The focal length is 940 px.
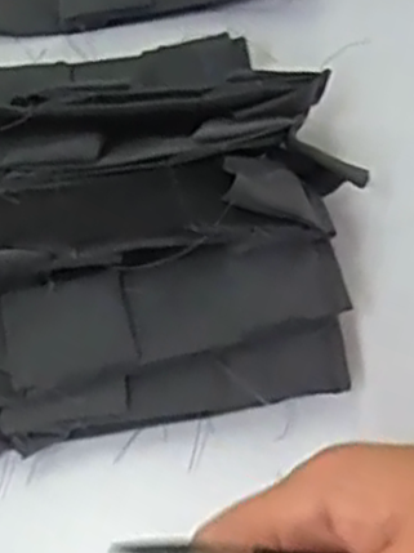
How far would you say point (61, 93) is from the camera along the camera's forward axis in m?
0.46

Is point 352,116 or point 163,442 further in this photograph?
point 352,116

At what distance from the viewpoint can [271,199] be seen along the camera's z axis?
420 millimetres

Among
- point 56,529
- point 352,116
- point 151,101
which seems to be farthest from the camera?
point 352,116

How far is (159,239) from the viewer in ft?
1.36

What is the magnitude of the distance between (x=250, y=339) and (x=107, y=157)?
0.11 m

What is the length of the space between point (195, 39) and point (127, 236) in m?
0.18

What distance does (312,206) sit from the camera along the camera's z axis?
431 mm

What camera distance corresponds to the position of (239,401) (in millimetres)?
417

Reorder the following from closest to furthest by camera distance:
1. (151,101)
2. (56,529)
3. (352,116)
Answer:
(56,529) → (151,101) → (352,116)

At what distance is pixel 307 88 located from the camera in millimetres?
464

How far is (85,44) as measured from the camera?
1.840 ft

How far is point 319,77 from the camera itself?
463 millimetres

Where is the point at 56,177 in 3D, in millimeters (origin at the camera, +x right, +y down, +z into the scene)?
(-71, -46, 439)

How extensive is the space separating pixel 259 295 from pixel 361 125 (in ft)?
0.47

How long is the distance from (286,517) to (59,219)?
0.21 metres

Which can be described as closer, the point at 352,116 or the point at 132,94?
the point at 132,94

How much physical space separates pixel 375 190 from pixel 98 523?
0.21m

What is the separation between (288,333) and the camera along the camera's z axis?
41.9 centimetres

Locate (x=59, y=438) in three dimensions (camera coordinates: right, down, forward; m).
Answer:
(-0.063, 0.069, 0.417)

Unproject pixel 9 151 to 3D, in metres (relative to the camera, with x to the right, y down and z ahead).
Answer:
(-0.097, -0.061, 0.457)

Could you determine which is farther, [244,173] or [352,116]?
[352,116]

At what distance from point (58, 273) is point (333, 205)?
147 mm
